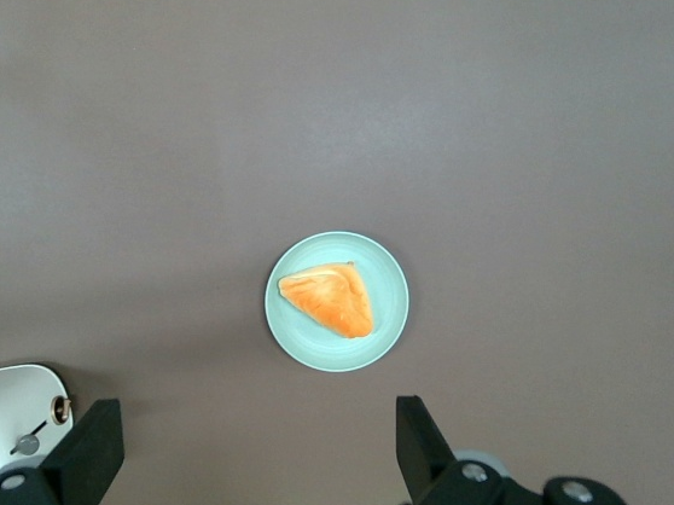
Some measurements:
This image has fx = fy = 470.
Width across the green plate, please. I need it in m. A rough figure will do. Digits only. 0.20
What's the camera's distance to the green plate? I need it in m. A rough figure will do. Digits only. 0.67
